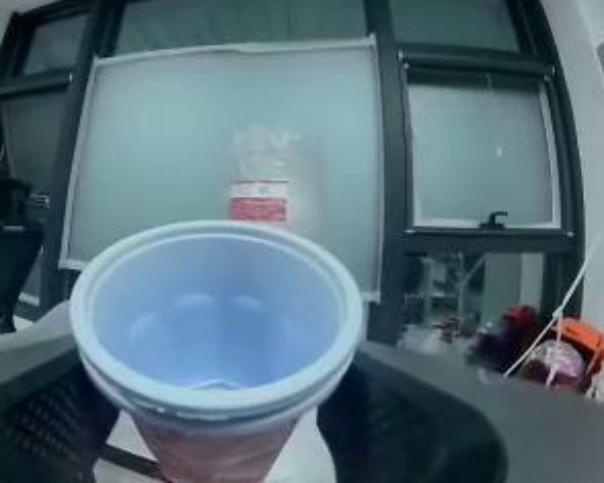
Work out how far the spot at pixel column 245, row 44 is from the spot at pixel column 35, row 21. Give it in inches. Straight line: 72.2 inches.
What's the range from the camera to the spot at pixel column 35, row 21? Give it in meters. About 1.411 meters.
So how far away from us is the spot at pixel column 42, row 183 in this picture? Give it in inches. That's 57.9 inches.
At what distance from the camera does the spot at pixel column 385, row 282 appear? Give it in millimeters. It's about 1342 millimeters away.
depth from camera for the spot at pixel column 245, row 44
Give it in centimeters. That's 137.4 centimeters.
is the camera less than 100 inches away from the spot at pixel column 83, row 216 yes
